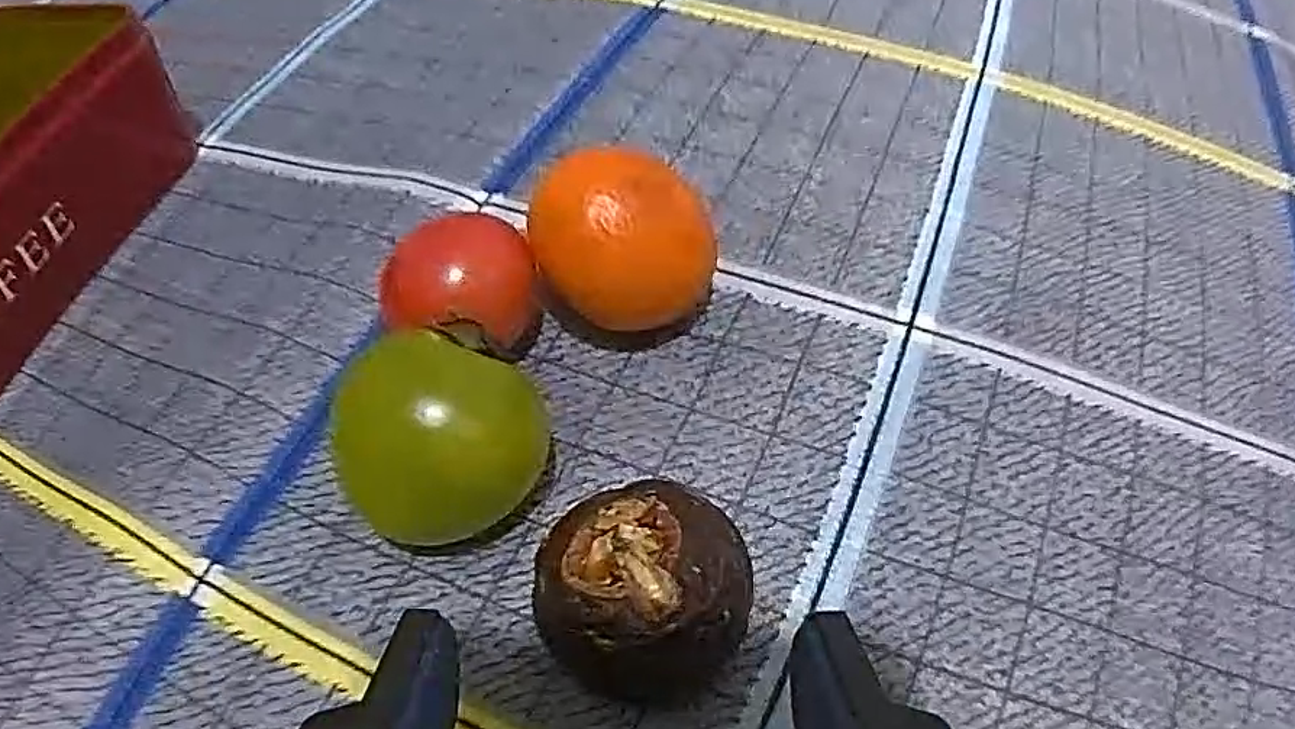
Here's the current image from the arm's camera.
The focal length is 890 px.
Confirm or deny: the brown fruit is wider than 2 centimeters.
A: No B: Yes
Answer:
B
The checked cloth or the brown fruit: which one is nearer the camera?
A: the brown fruit B: the checked cloth
Answer:
A
